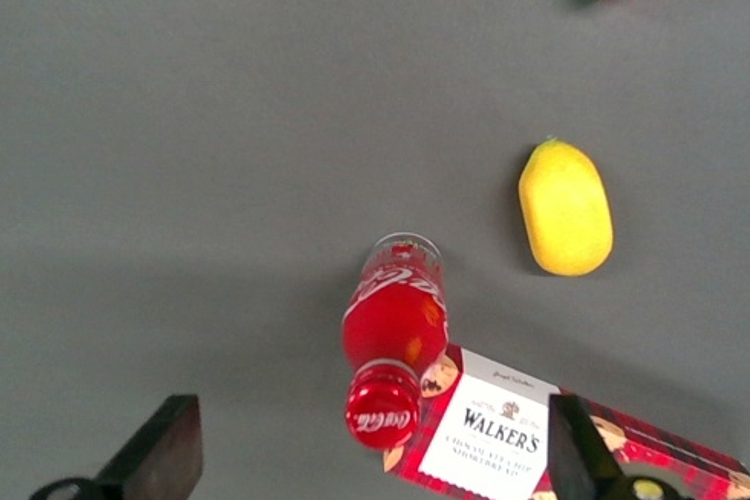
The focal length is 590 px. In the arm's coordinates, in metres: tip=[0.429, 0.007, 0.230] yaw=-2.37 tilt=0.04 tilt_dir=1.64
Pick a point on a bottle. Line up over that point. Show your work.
Bottle: pixel (395, 332)
Going straight down, the gripper lands at: (401, 226)
Offset right in the image ≈ 0.002 m
Offset up in the image ≈ -0.019 m
Image right, in the arm's axes = (cos(yaw), sin(yaw)) = (cos(-2.37), sin(-2.37)) = (-0.717, -0.697)
Image up, in the arm's axes = (-sin(yaw), cos(yaw)) = (0.697, -0.717)
Move = offset right × image right + offset up × image up = 0.002 × (-0.717, -0.697) + (-0.019) × (0.697, -0.717) = (-0.015, 0.012) m
New position = tip + move = (0.429, 0.007) + (-0.015, 0.012) = (0.414, 0.019) m
Length of the move = √((-0.015)² + 0.012²) = 0.019 m
Already lined up (within 0.02 m)? 0.019 < 0.02, so yes
